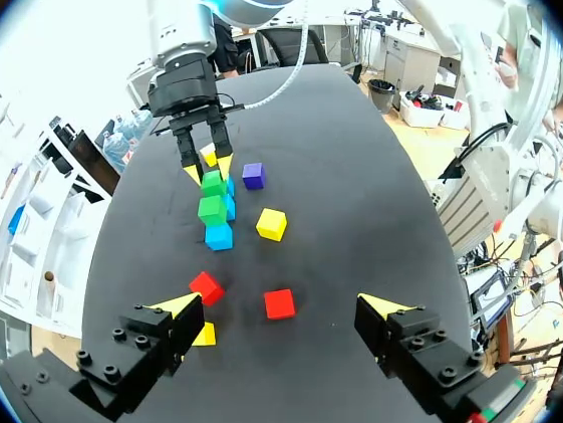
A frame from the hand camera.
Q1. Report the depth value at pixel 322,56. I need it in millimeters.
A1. approx. 965 mm

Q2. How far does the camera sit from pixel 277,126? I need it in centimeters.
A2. approx. 44.6 cm

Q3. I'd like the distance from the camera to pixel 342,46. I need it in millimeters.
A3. approx. 2007 mm

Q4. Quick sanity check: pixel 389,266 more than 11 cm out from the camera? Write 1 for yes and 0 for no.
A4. 1

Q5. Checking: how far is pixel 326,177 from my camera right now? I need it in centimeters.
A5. approx. 34.7 cm

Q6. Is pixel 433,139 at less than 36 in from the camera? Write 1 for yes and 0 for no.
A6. 0

